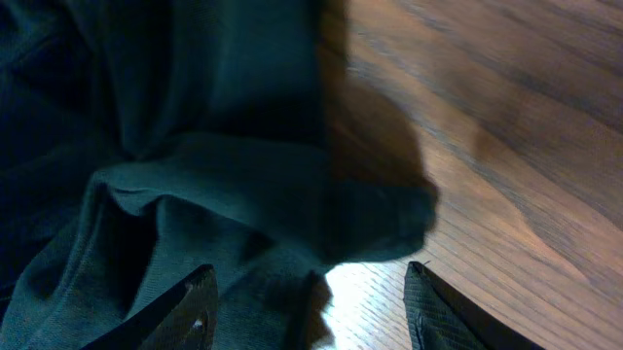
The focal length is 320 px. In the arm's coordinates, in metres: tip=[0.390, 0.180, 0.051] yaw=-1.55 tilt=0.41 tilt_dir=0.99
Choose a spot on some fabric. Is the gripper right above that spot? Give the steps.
Fabric: pixel (165, 179)
Spot straight below the gripper: (338, 242)
Error right in the image ≈ -0.053 m
Error up in the image ≈ 0.029 m
Image right, in the arm's axes = (cos(yaw), sin(yaw)) = (cos(-1.55), sin(-1.55)) = (0.021, -1.000)
Image up, in the arm's axes = (-sin(yaw), cos(yaw)) = (1.000, 0.021)
Move = error right × image right + error up × image up = -0.053 × (0.021, -1.000) + 0.029 × (1.000, 0.021) = (0.028, 0.054) m
Target = tip + move = (0.390, 0.180) + (0.028, 0.054) = (0.418, 0.234) m
Distance to move = √(0.028² + 0.054²) = 0.061 m
Lined up (within 0.02 m)? 0.061 ≥ 0.02, so no
